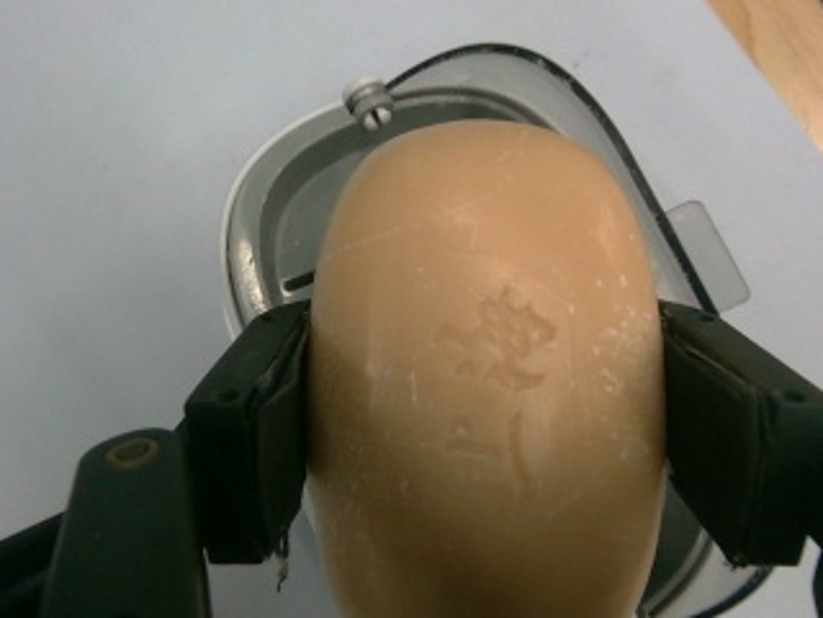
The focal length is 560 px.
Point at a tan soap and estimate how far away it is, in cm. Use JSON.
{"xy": [489, 431], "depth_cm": 7.3}
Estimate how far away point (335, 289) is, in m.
0.084
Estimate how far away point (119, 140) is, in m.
0.159
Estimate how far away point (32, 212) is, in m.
0.153
